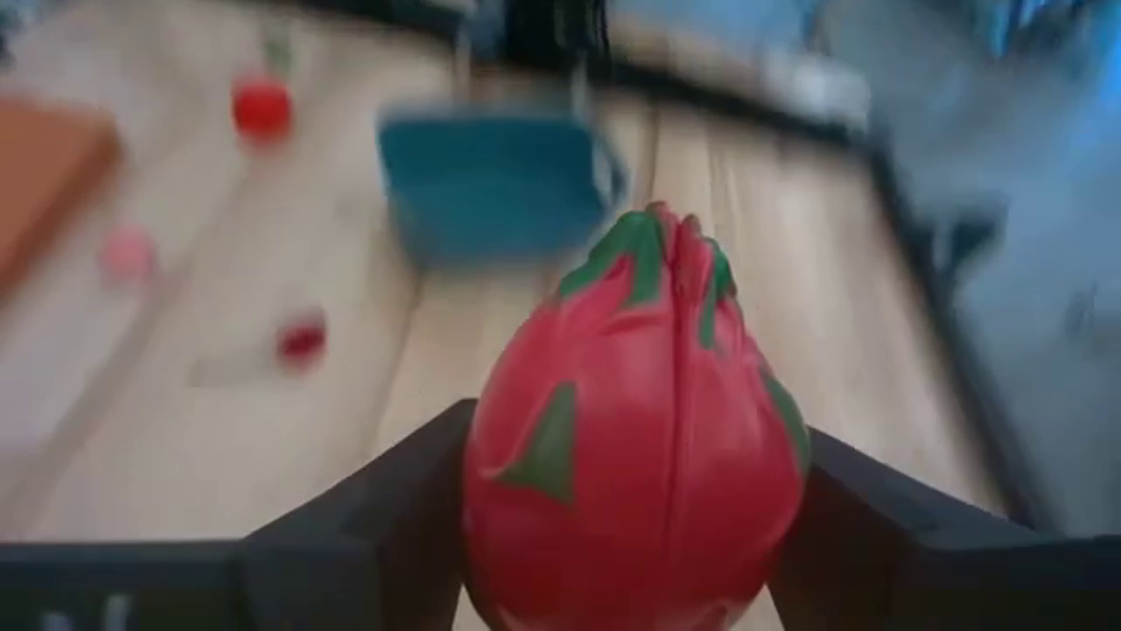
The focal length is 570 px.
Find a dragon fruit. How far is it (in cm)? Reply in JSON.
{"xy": [634, 430], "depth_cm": 6.9}
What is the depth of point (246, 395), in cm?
28.9
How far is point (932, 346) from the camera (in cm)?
44.0
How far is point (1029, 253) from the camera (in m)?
2.187
